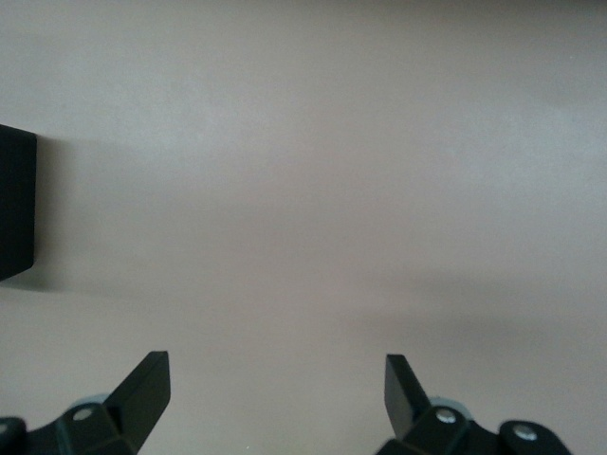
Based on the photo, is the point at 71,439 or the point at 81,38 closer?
the point at 71,439

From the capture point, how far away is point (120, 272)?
0.606 m

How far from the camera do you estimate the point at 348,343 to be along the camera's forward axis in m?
0.609

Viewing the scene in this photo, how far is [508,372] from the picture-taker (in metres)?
0.607

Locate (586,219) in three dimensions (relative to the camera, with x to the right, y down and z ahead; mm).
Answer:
(443, -15, 573)

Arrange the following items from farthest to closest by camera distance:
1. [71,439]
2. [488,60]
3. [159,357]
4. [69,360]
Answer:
[69,360] > [488,60] > [159,357] > [71,439]

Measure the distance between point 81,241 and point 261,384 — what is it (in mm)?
384

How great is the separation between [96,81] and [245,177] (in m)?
0.278

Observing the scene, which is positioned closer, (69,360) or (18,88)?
(18,88)

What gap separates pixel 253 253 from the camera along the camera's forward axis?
59.6 centimetres

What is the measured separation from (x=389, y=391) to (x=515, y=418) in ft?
2.039

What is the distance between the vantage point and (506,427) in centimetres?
9.8

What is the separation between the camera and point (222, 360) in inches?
24.38

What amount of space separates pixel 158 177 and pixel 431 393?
1.884 feet

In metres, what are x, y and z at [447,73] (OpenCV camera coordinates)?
(0.215, -0.236, 0.554)

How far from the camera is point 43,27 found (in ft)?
1.850

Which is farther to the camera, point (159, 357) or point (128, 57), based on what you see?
point (128, 57)

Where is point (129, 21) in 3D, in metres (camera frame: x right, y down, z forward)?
(-0.271, -0.320, 0.559)

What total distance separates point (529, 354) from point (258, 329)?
1.481ft

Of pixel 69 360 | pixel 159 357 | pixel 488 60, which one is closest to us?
pixel 159 357

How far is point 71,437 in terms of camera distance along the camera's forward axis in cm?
9.8

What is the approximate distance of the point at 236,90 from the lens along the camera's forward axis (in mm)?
566

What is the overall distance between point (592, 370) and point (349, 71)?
0.627 m
